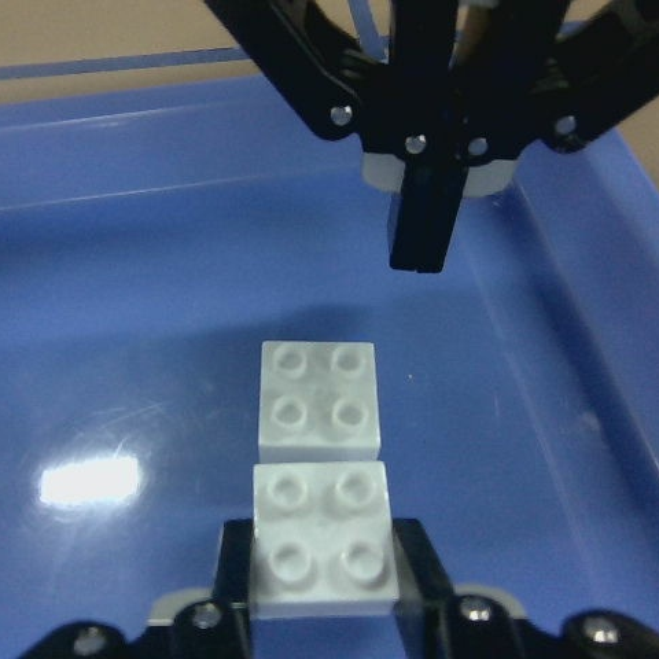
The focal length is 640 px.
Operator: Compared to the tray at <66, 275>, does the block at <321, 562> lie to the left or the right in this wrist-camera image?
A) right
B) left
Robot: A
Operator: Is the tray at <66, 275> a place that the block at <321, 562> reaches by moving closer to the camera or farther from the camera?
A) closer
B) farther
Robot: B
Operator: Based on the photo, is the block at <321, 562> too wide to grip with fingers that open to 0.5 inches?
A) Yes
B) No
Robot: A
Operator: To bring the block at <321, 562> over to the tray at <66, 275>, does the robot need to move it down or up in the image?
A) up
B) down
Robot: A
